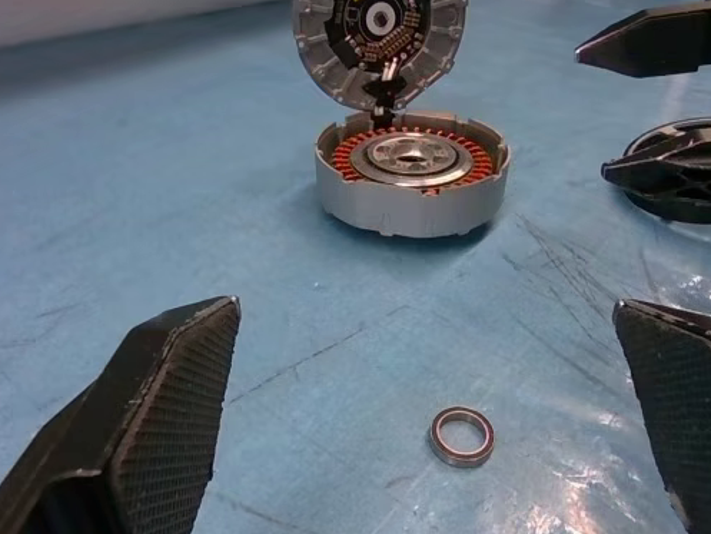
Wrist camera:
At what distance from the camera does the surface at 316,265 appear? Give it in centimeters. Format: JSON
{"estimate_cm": 24.7}
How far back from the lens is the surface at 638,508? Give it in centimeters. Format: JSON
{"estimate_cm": 15.7}
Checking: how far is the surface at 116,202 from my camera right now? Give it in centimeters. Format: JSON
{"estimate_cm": 29.1}
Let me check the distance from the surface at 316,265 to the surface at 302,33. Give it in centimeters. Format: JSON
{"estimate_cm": 12.3}
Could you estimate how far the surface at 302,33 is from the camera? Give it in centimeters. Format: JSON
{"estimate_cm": 28.3}
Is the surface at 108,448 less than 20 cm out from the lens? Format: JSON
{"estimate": true}
